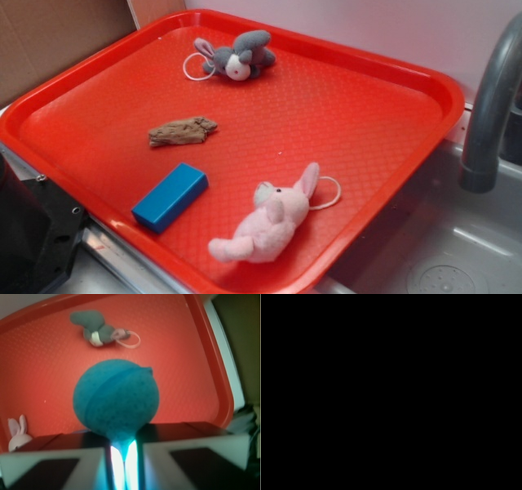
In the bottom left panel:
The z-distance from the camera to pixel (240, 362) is 24.0 cm.
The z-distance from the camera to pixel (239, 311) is 20.4 cm.
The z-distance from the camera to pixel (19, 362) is 22.3 cm.
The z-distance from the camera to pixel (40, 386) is 22.6 cm.
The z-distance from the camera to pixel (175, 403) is 23.9 cm.
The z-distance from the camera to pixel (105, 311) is 23.0 cm.
